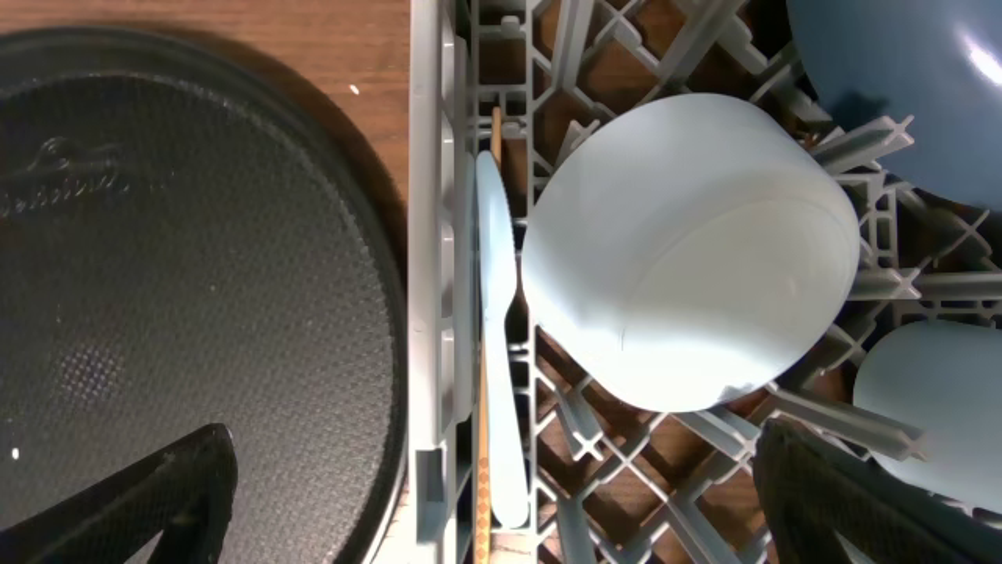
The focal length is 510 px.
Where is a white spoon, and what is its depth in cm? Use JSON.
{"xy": [498, 276], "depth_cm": 23.8}
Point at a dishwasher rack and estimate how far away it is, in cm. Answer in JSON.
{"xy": [902, 292], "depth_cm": 16.6}
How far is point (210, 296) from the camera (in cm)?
26.6
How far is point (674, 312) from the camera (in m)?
0.158
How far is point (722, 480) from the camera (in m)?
0.232
